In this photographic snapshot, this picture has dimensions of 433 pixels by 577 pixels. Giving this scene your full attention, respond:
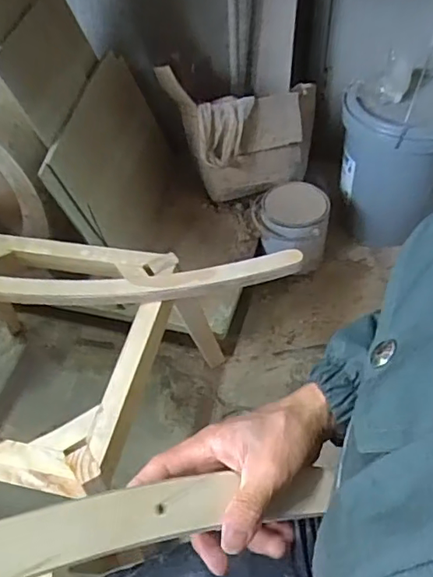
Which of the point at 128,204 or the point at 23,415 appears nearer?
the point at 23,415

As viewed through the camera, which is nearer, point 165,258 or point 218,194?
point 165,258

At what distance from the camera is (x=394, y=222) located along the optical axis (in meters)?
1.636

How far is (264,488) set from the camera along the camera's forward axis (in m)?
0.380

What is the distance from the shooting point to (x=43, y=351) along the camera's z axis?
135.5cm

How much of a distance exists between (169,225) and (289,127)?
0.413m

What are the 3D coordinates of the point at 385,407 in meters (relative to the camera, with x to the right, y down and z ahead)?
(0.068, 0.048, 0.217)

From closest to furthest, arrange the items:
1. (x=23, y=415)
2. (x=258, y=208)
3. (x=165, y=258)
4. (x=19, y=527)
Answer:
1. (x=19, y=527)
2. (x=165, y=258)
3. (x=23, y=415)
4. (x=258, y=208)

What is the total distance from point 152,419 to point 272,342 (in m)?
0.366

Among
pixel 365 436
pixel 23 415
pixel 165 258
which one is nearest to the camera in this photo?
pixel 365 436

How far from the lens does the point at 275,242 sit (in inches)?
55.84

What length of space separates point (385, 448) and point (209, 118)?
4.151ft

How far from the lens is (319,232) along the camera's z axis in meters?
1.408

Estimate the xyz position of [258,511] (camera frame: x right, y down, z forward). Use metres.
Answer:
(0.030, 0.157, 0.375)

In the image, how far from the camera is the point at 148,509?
36.5 cm

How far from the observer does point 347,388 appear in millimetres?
425

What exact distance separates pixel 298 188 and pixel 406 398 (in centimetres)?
130.4

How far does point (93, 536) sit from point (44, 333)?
3.753 feet

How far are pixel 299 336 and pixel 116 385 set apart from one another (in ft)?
2.160

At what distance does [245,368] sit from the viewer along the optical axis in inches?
51.23

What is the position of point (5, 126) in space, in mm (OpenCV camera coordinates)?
(-415, -319, 1042)

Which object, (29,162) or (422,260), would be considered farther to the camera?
(29,162)

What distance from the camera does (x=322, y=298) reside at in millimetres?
1452
